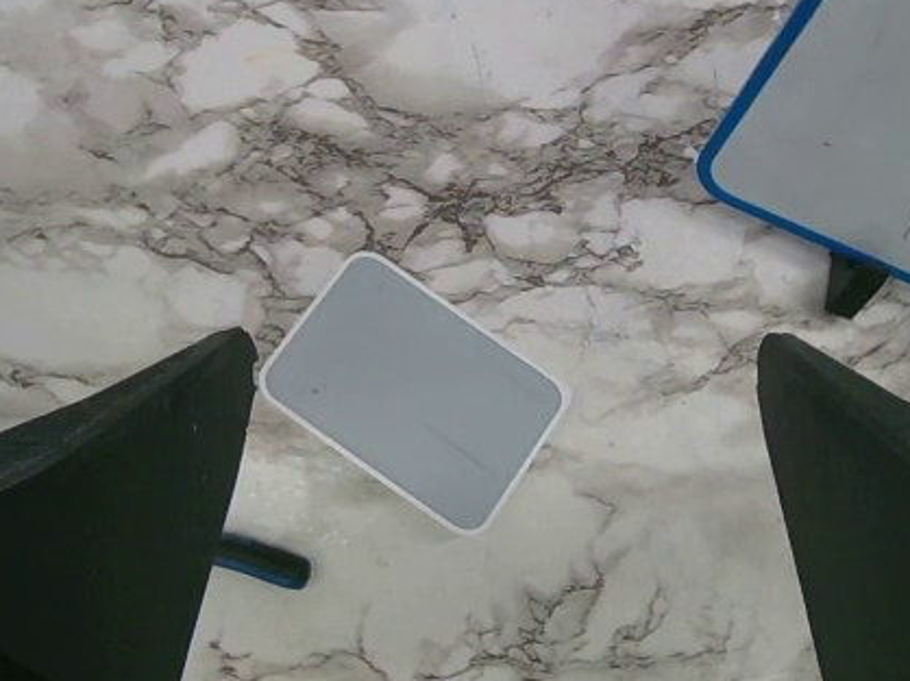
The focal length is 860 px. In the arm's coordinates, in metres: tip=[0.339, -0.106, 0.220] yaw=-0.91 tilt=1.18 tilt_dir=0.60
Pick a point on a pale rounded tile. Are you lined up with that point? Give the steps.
Pale rounded tile: pixel (414, 421)
Going straight down, the gripper lands at: (461, 439)
Error right in the picture ≈ -0.017 m
Error up in the picture ≈ 0.007 m
Picture right, in the arm's axes = (cos(yaw), sin(yaw)) = (cos(-0.91), sin(-0.91)) = (0.614, -0.790)
Picture up, in the arm's axes = (-sin(yaw), cos(yaw)) = (0.790, 0.614)
Move = error right * picture right + error up * picture up = -0.017 * (0.614, -0.790) + 0.007 * (0.790, 0.614) = (-0.005, 0.018) m
New position = tip + move = (0.339, -0.106) + (-0.005, 0.018) = (0.334, -0.088) m
Length of the move = sqrt((-0.005)^2 + 0.018^2) = 0.019 m
Lined up (within 0.02 m)? 0.019 < 0.02, so yes
